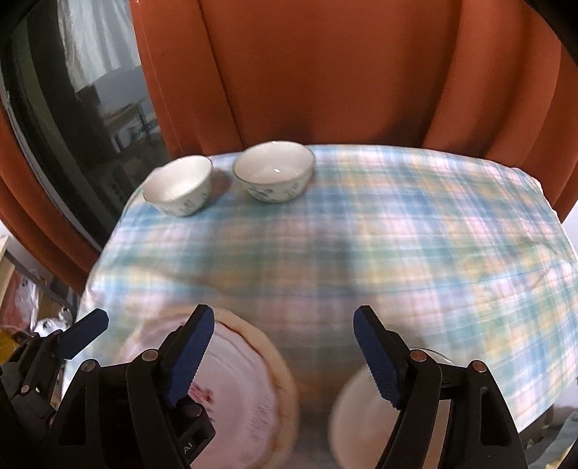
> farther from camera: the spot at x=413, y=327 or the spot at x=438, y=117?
spot at x=438, y=117
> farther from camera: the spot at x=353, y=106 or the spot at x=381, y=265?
spot at x=353, y=106
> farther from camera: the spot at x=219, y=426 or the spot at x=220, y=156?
spot at x=220, y=156
